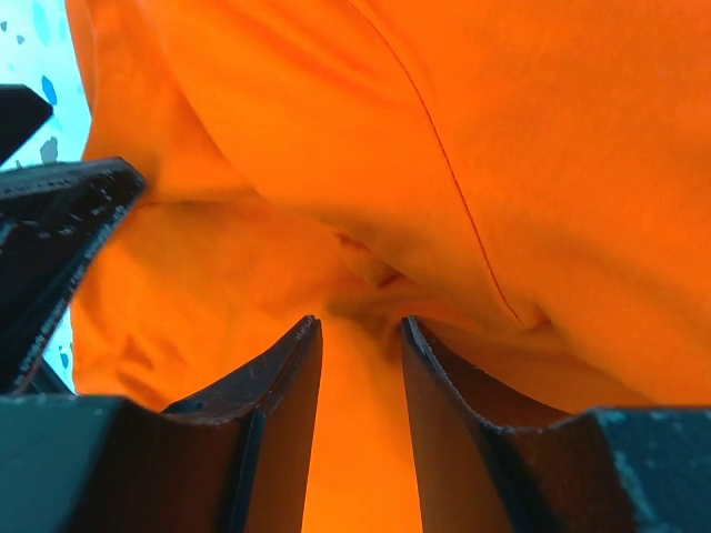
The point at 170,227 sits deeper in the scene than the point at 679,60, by 119 mm.
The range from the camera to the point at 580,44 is 92 mm.
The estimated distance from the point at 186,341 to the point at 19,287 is 110 mm.
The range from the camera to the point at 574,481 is 36 mm.
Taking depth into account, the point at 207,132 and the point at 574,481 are 144 mm apart.
